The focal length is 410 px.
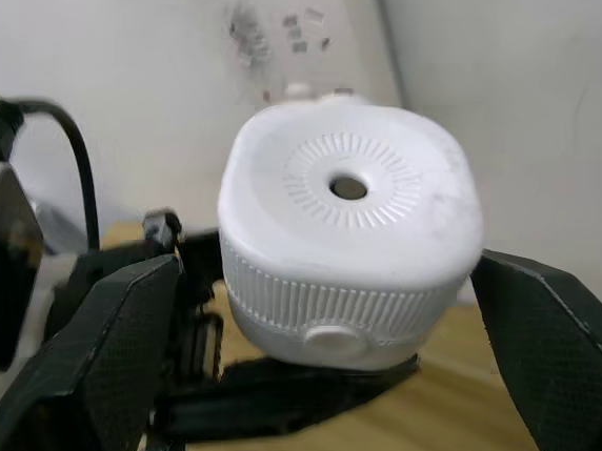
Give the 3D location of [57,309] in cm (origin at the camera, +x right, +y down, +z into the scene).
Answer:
(-7.4, 2.6, 12.2)

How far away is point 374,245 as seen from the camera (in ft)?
0.25

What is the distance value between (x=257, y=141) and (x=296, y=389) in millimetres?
65

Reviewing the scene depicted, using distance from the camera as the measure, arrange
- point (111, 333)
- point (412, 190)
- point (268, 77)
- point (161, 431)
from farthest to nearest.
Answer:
point (268, 77), point (161, 431), point (412, 190), point (111, 333)

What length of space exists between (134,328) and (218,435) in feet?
0.18

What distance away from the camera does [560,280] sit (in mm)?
76

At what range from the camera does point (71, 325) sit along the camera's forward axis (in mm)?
66

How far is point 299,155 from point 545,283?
0.05 metres

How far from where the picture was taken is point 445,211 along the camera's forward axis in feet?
0.27

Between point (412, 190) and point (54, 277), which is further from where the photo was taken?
point (54, 277)

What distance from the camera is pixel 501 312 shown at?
0.289ft

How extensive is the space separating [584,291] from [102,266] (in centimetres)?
13.0

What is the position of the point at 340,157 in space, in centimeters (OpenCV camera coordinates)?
(0.9, -1.5, 9.3)

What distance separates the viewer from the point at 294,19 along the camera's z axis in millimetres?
220

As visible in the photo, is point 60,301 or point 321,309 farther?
point 60,301

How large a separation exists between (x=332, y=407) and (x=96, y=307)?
65mm

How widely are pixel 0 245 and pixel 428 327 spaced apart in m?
0.11

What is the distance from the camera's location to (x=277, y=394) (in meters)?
0.11

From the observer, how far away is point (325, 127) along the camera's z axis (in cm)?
9.8

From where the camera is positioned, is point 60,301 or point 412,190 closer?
point 412,190

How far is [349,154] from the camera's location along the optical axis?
0.09m

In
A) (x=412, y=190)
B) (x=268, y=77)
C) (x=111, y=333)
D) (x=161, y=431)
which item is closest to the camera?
(x=111, y=333)

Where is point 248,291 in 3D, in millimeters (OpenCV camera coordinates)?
(-11, 14, 85)
